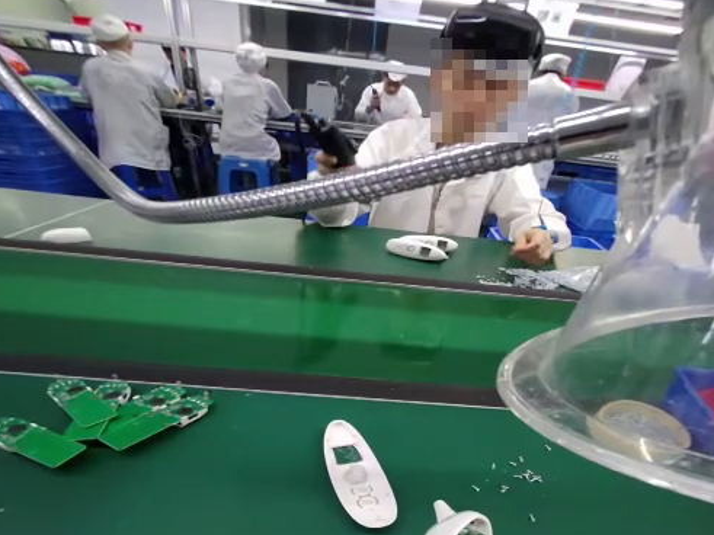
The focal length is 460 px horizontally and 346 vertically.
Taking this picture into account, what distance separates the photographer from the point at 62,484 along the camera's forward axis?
0.292 metres

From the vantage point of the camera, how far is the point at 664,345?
0.695 metres

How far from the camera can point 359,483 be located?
11.82 inches

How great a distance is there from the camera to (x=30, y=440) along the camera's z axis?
0.320 m

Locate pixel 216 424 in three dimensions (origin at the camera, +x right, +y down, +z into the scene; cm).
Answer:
(-11.9, 17.1, 35.6)

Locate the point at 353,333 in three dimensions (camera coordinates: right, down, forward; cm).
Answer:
(-0.8, 17.7, 92.1)

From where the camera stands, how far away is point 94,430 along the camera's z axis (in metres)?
0.332

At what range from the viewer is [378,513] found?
0.262 meters

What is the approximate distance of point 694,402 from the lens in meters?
0.362

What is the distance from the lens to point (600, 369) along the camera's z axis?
2.217ft

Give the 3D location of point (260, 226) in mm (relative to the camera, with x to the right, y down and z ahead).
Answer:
(-202, -104, 1050)

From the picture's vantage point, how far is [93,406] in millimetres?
362
